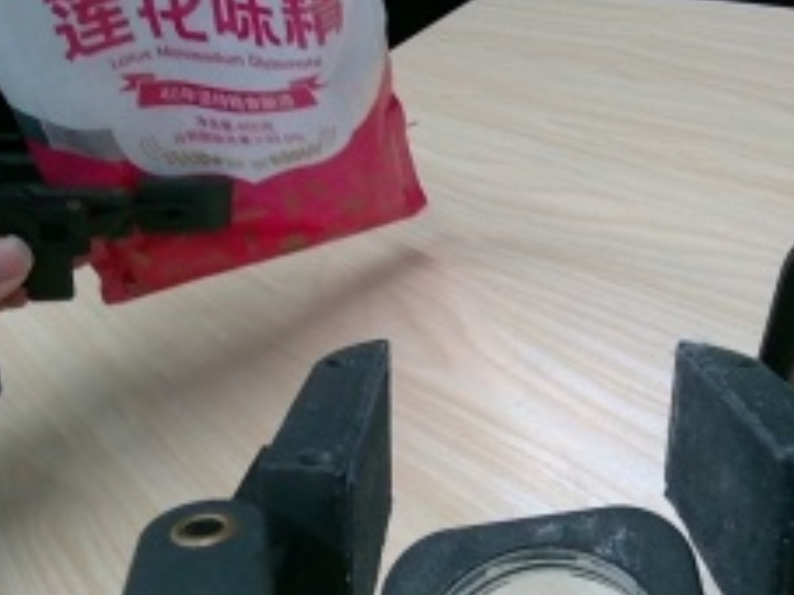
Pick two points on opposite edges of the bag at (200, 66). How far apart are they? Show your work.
Real size ≈ 14.0 cm
Edges: (19, 120), (381, 14)
Apparent size = √((381 − 19)² + (120 − 14)²) = 377 px
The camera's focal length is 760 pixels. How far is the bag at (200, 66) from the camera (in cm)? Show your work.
Depth = focal length × real size ÷ apparent size = 760 × 14.0 ÷ 377 = 28.2 cm
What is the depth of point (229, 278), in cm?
43.9
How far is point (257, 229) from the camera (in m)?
0.34
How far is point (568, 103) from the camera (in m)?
0.48
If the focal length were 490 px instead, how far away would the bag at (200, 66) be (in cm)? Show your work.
Depth = focal length × real size ÷ apparent size = 490 × 14.0 ÷ 377 = 18.2 cm
